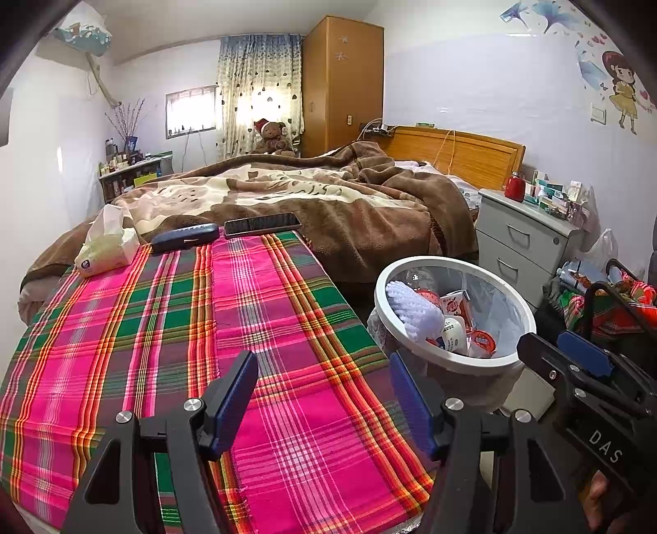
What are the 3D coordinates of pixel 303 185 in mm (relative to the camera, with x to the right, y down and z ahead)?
(-87, -415, 957)

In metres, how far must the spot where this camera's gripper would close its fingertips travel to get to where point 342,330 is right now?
0.14

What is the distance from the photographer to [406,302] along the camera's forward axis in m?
0.27

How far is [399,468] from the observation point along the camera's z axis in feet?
0.47

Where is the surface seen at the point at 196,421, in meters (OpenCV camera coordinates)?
(-0.042, 0.043, 0.066)

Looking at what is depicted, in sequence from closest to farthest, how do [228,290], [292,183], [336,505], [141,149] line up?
[336,505]
[228,290]
[292,183]
[141,149]

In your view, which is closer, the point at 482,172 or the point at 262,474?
the point at 262,474

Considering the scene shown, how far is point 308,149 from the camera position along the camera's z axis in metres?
2.26

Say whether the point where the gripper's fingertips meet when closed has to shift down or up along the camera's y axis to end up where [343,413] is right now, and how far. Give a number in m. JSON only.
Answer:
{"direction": "down", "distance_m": 0.065}

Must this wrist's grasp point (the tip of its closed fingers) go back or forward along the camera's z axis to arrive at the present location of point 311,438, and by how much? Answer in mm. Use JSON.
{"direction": "forward", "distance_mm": 35}

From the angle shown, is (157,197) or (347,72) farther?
(347,72)

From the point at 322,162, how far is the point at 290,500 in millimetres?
1717

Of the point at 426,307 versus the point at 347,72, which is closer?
the point at 426,307

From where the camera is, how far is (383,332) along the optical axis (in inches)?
11.67

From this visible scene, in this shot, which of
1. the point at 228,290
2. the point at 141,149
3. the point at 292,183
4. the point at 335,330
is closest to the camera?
the point at 335,330

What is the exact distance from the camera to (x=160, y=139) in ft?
6.15

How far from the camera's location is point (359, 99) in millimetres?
1708

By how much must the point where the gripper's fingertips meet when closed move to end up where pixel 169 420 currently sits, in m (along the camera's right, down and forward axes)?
(-0.050, 0.008, -0.068)

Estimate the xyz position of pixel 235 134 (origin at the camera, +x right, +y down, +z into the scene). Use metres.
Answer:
(-0.924, -1.574, 2.123)

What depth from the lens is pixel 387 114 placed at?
1.77 metres

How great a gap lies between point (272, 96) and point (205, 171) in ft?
4.67

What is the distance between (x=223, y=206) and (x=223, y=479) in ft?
2.27

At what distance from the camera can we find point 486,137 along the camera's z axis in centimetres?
95.4

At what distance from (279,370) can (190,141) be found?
2787mm

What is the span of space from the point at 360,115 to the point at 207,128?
1559 millimetres

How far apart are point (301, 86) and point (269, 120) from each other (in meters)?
0.52

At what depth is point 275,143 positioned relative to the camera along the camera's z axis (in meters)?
2.26
